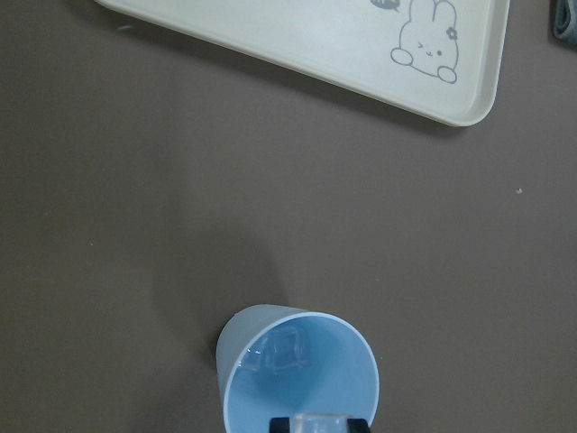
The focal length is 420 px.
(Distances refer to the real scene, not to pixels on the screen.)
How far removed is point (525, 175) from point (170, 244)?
0.942ft

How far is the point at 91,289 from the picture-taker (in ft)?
0.79

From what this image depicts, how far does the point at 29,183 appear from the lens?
231 mm

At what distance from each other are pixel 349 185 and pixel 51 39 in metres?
0.20

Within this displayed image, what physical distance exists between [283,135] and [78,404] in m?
0.20

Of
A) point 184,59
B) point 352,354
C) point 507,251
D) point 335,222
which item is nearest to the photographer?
point 352,354

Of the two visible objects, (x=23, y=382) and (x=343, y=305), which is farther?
(x=343, y=305)

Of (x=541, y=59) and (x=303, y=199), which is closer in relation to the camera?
(x=303, y=199)

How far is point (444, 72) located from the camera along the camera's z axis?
32.0 centimetres

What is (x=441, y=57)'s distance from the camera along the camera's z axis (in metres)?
0.32

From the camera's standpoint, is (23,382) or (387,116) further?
(387,116)

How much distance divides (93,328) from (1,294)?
0.05 meters

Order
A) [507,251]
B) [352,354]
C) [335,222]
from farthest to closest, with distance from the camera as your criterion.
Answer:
[507,251] > [335,222] > [352,354]

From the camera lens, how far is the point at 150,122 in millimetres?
252

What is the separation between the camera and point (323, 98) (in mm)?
289

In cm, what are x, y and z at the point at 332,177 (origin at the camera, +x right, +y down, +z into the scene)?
(3.0, -2.9, 29.0)

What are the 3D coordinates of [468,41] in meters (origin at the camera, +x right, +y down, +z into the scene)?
(0.141, -0.140, 0.329)

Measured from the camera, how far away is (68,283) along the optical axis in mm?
236

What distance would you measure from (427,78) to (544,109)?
0.397 ft

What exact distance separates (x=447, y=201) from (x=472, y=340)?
0.11 meters

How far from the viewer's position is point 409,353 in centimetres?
30.6

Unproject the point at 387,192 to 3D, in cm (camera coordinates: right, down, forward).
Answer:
(7.1, -1.9, 30.4)

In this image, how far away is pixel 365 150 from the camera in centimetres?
29.9
